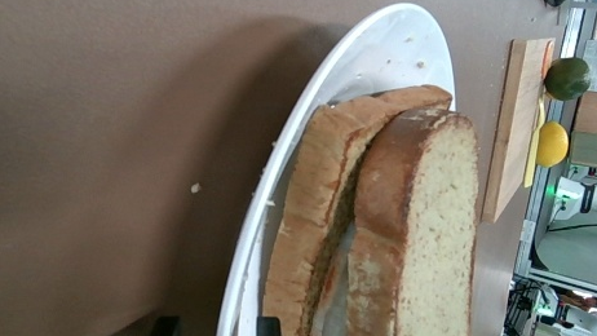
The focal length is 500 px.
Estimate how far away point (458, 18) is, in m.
0.387
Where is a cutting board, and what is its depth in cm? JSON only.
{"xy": [531, 54], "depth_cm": 65.9}
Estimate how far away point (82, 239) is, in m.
0.132
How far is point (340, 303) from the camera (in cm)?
16.8
